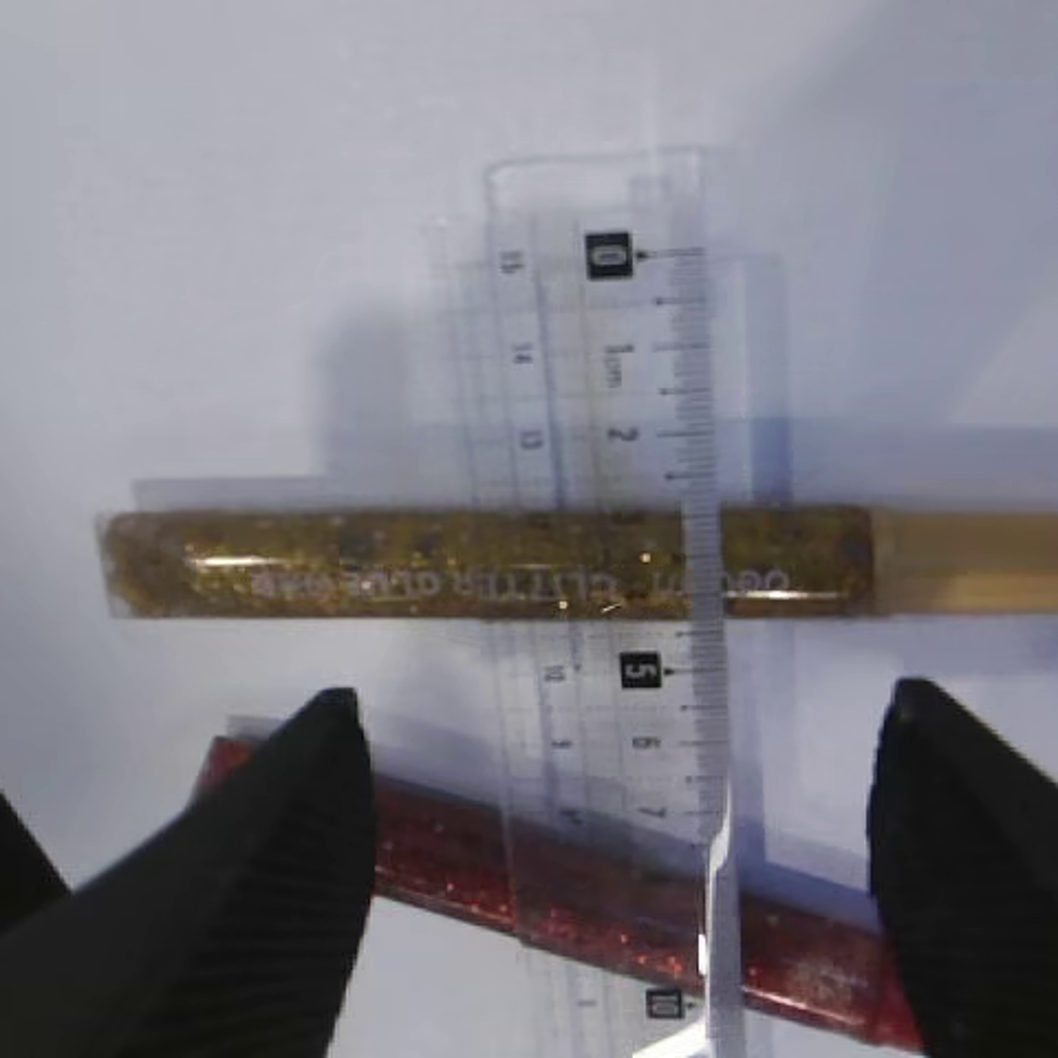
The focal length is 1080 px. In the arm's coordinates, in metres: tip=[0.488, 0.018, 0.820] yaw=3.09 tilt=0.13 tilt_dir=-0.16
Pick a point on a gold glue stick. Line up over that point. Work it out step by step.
Gold glue stick: pixel (580, 563)
Where the gripper would land: (626, 652)
Error right in the picture ≈ -0.006 m
Error up in the picture ≈ 0.011 m
Picture right, in the arm's axes = (cos(yaw), sin(yaw)) = (cos(3.09), sin(3.09)) = (-0.999, 0.052)
Picture up, in the arm's axes = (-sin(yaw), cos(yaw)) = (-0.052, -0.999)
Move = error right · picture right + error up · picture up = -0.006 · (-0.999, 0.052) + 0.011 · (-0.052, -0.999) = (0.005, -0.011) m
Target = tip + move = (0.488, 0.018) + (0.005, -0.011) = (0.493, 0.007) m
Distance to move = √(0.005² + (-0.011)²) = 0.012 m
Already lined up (within 0.02 m)? 0.012 < 0.02, so yes
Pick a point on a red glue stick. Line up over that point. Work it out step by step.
Red glue stick: pixel (580, 893)
Where the gripper would land: (626, 652)
Error right in the picture ≈ -0.005 m
Error up in the picture ≈ -0.036 m
Picture right, in the arm's axes = (cos(yaw), sin(yaw)) = (cos(3.09), sin(3.09)) = (-0.999, 0.052)
Picture up, in the arm's axes = (-sin(yaw), cos(yaw)) = (-0.052, -0.999)
Move = error right · picture right + error up · picture up = -0.005 · (-0.999, 0.052) + (-0.036) · (-0.052, -0.999) = (0.007, 0.036) m
Target = tip + move = (0.488, 0.018) + (0.007, 0.036) = (0.495, 0.054) m
Distance to move = √(0.007² + 0.036²) = 0.037 m
Already lined up (within 0.02 m)? 0.037 ≥ 0.02, so no
